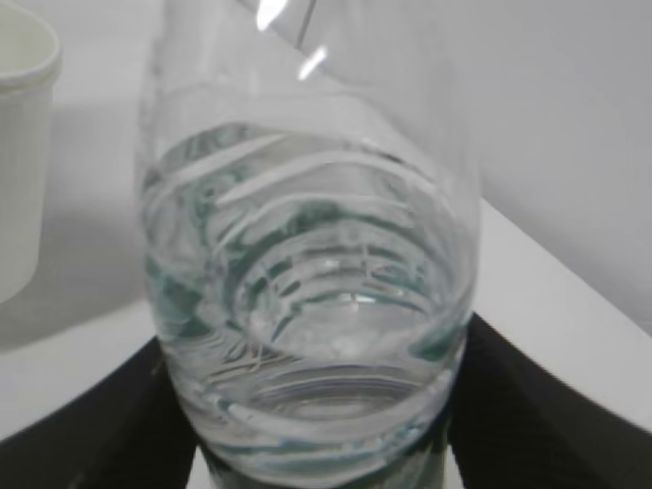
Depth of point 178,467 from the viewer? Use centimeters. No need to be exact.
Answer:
Its depth is about 10 cm.
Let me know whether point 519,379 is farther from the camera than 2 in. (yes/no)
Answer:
Yes
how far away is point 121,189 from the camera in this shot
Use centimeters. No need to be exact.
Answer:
Estimated at 28 cm.
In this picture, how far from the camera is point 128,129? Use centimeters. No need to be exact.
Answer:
About 32 cm from the camera.
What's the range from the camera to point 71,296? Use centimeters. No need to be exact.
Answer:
It's 22 cm away.
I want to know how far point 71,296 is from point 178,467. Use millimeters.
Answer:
I get 152 mm.
